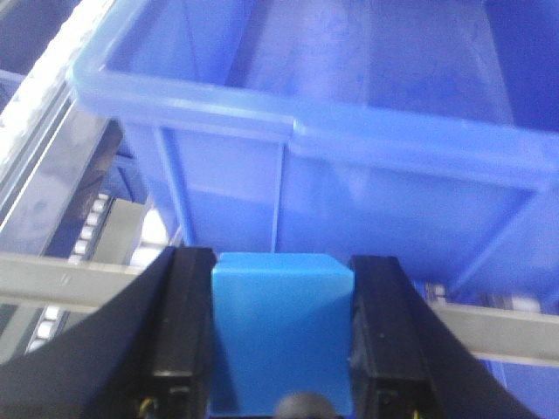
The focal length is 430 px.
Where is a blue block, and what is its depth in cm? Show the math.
Pixel: (281, 315)
Edges: (282, 396), (283, 254)
Span in pixels = √((283 - 282)² + (396 - 254)²) = 142 px
Actual span ≈ 3.5 cm
Depth = focal length · actual span / span in pixels = 430 · 3.5 / 142 = 10.6 cm
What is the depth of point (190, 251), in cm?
11.8
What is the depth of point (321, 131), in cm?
20.2
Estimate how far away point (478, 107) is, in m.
0.469
